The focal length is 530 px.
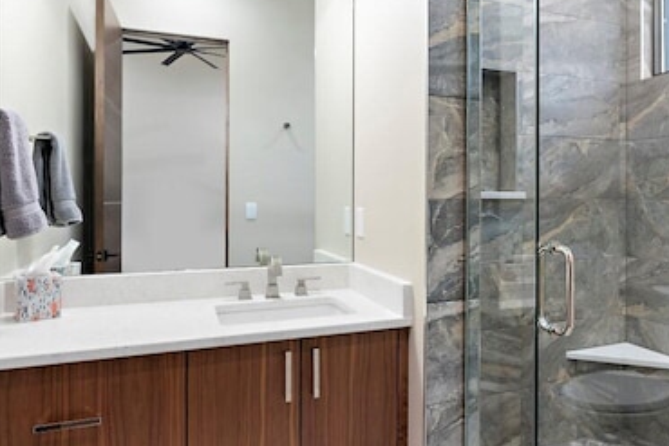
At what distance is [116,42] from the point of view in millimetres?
2152

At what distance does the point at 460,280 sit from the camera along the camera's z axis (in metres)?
1.67

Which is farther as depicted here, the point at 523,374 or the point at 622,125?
the point at 622,125

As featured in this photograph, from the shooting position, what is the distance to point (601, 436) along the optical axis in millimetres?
1995

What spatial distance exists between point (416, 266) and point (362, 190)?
1.76 feet

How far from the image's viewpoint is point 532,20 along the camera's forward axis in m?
1.49

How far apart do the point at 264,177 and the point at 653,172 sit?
1.67 metres

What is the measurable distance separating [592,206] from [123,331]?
1703 mm

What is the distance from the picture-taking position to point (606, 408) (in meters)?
2.05

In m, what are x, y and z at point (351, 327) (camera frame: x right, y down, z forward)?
(0.06, 0.33, 1.69)

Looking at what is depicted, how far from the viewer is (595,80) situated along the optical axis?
6.62ft

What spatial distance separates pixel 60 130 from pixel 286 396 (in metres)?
1.29

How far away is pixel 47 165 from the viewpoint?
77.2 inches

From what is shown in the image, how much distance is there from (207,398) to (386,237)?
2.56ft

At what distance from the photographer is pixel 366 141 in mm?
2092

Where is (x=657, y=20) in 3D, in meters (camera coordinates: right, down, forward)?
(1.36, -0.85, 2.02)

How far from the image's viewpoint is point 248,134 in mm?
2283

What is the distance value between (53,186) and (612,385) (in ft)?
7.40

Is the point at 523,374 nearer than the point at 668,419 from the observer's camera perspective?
Yes

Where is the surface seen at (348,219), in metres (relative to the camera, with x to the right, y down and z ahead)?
(0.07, -0.02, 2.25)

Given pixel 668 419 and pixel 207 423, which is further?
pixel 668 419
